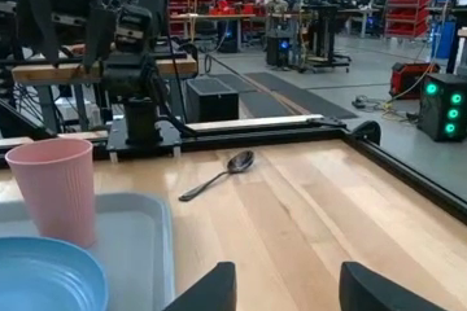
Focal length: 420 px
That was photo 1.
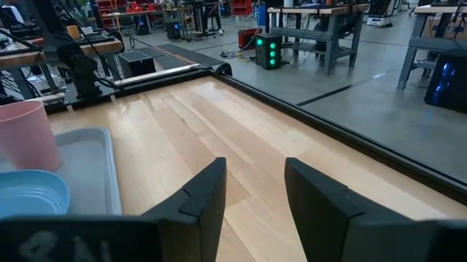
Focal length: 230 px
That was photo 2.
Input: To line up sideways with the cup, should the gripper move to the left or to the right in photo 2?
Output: Left
